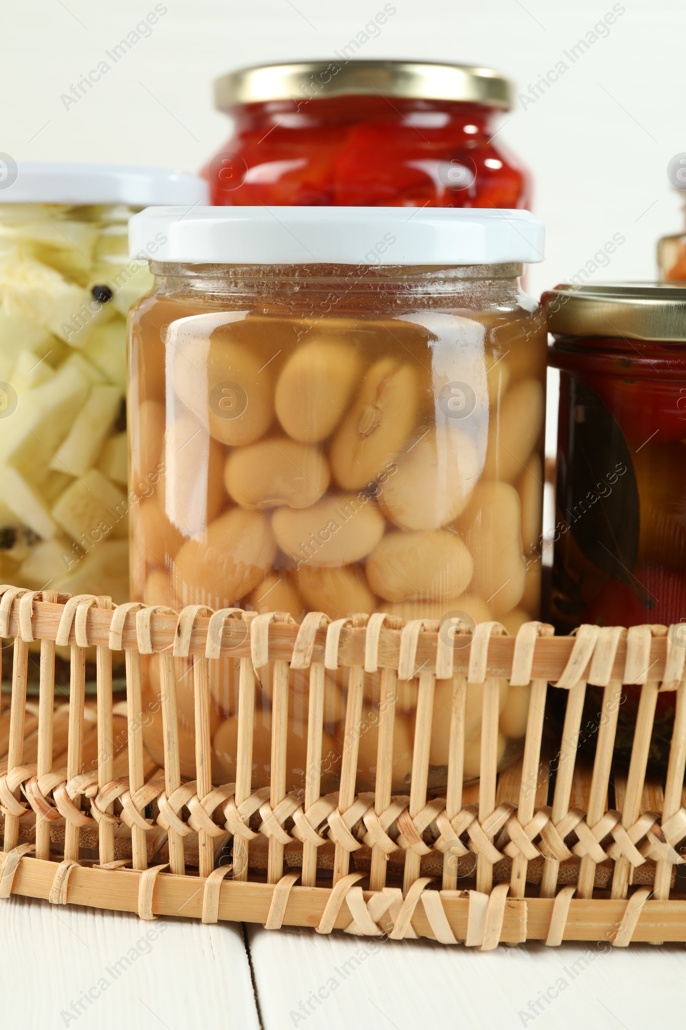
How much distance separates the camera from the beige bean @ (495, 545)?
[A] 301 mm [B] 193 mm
[A]
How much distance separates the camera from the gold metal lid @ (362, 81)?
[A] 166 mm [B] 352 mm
[B]
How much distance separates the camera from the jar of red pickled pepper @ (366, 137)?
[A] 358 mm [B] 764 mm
[A]
